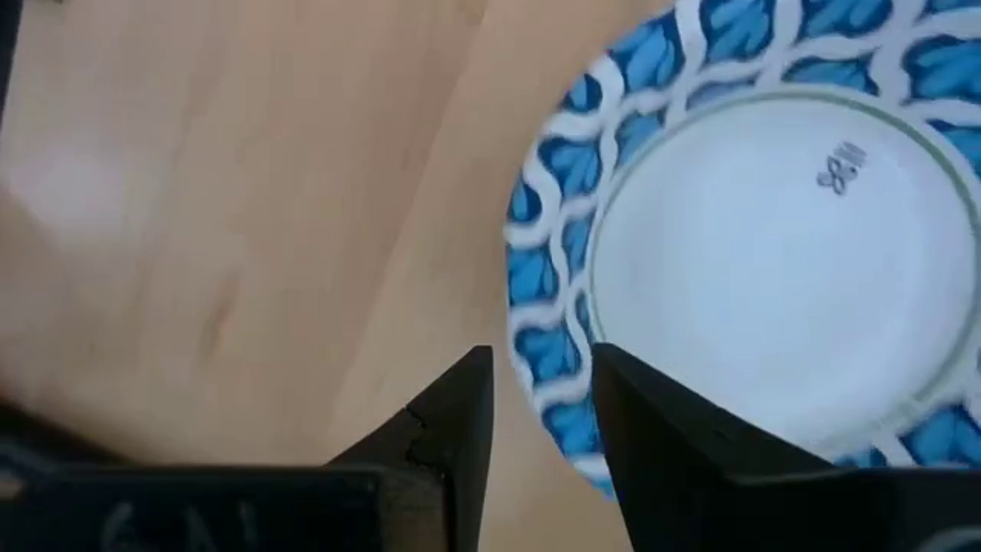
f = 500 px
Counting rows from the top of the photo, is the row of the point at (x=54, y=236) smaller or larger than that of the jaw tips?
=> smaller
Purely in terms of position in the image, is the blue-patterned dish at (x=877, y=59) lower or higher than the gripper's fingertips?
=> higher
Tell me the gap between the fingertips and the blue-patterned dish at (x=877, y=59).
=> 5.4 inches
